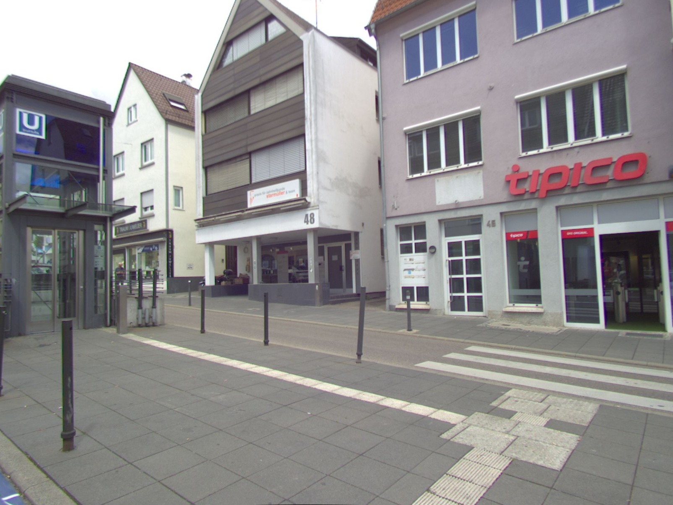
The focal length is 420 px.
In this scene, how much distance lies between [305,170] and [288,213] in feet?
5.84

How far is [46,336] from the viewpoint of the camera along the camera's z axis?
7720 millimetres

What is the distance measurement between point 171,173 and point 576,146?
62.9ft

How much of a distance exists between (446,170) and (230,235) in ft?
33.3

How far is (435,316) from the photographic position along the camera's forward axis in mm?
12457

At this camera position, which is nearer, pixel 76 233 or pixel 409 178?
pixel 76 233

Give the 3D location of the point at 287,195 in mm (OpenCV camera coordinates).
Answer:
(-1920, -2157, 16395)

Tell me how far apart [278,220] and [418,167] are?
5731mm

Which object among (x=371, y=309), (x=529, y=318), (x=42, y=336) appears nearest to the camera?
(x=42, y=336)

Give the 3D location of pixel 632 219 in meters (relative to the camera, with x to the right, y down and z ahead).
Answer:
(6.79, -0.73, 10.14)

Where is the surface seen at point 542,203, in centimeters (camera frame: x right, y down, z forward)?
(522, -121, 1105)

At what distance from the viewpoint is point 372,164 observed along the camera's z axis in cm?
1875

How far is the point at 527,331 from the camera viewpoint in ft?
32.3

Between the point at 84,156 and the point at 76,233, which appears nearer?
the point at 76,233

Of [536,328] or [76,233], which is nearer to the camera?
[76,233]

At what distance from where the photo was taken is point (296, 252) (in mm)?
25455

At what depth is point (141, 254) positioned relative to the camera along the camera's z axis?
23.8m

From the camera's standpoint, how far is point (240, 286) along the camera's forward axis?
20921 millimetres

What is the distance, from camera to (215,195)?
63.6ft

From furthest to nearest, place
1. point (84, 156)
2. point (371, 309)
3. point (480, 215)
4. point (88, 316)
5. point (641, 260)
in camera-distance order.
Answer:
point (641, 260)
point (371, 309)
point (480, 215)
point (84, 156)
point (88, 316)

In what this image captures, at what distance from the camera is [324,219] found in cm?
1578

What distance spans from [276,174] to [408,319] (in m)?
8.62

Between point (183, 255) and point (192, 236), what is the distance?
117 cm
